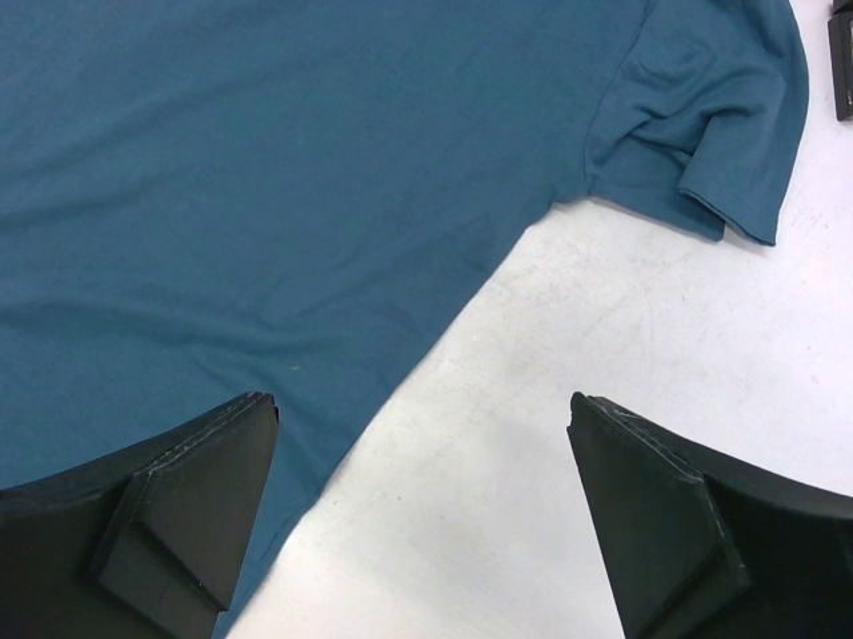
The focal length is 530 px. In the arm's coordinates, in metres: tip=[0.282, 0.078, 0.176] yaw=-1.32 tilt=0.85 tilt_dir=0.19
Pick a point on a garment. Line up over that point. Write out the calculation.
Garment: pixel (261, 193)
Where the gripper would land: (395, 341)
Gap right in the image ≈ -0.082 m
Gap up in the image ≈ 0.090 m
Image right, in the arm's axes = (cos(yaw), sin(yaw)) = (cos(-1.32), sin(-1.32)) = (0.248, -0.969)
Image up, in the arm's axes = (-sin(yaw), cos(yaw)) = (0.969, 0.248)
Move = gap right × image right + gap up × image up = -0.082 × (0.248, -0.969) + 0.090 × (0.969, 0.248) = (0.067, 0.102) m
Target = tip + move = (0.282, 0.078) + (0.067, 0.102) = (0.349, 0.180) m
Length of the move = √(0.067² + 0.102²) = 0.122 m
Lined up before moving (within 0.02 m)? 0.122 ≥ 0.02, so no
